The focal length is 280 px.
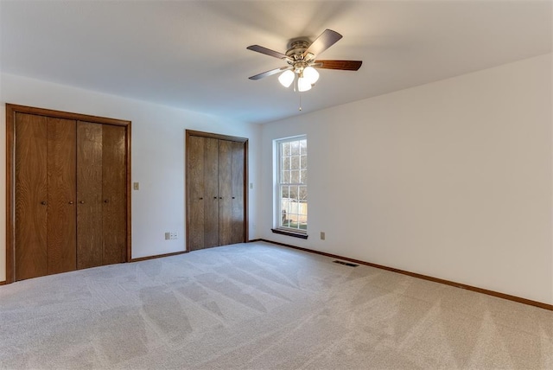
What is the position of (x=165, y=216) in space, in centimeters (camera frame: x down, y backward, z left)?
(50, -439, 175)

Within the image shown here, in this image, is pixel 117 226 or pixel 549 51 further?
pixel 117 226

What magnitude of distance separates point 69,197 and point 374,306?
12.7 ft

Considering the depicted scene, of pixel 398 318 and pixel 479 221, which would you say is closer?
pixel 398 318

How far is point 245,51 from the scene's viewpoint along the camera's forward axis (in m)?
2.55

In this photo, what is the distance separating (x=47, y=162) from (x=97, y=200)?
2.38 feet

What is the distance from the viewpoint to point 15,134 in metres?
3.22

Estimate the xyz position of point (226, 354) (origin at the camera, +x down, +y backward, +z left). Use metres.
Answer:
(1.14, -1.87, 0.33)

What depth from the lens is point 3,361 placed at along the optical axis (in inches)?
70.2

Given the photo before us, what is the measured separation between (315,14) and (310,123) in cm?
272

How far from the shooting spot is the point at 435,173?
3.31 meters

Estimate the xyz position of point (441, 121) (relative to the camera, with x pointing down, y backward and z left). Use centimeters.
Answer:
(-75, -326, -193)

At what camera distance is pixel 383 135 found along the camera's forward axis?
12.5ft

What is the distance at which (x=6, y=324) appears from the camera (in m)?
2.24

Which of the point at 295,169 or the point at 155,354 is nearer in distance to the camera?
the point at 155,354

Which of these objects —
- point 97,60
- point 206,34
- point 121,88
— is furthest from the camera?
point 121,88

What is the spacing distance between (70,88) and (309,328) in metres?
3.96

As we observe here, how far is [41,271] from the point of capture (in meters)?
3.40

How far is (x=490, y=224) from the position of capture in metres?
2.92

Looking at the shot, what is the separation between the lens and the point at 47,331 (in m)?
2.15

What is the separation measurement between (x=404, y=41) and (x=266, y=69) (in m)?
1.34

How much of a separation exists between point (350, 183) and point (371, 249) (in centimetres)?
98

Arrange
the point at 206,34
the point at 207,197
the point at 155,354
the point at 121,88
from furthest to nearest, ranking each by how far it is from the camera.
1. the point at 207,197
2. the point at 121,88
3. the point at 206,34
4. the point at 155,354
